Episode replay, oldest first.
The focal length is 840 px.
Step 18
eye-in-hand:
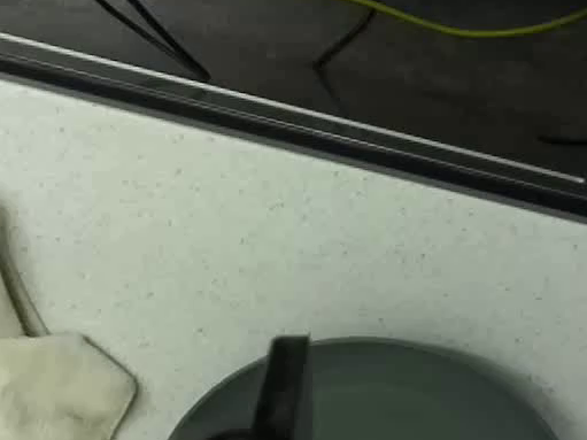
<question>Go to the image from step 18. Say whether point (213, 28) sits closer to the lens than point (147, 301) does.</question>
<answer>No</answer>
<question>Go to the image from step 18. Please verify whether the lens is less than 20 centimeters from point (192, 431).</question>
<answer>No</answer>
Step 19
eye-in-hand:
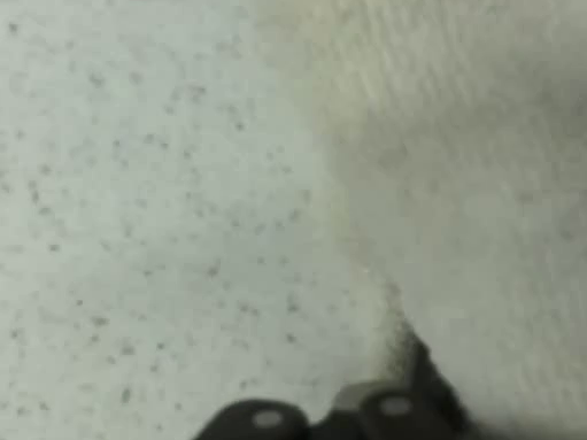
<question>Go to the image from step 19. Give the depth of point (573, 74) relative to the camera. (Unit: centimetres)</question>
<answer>About 11.7 centimeters</answer>
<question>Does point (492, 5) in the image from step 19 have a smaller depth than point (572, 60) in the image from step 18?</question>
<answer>Yes</answer>
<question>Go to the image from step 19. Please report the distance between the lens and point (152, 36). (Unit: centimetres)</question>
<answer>About 15.3 centimeters</answer>
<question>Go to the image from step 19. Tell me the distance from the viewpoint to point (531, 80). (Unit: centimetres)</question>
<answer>About 11.8 centimeters</answer>
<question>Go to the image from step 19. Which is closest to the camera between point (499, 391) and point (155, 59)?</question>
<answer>Point (499, 391)</answer>
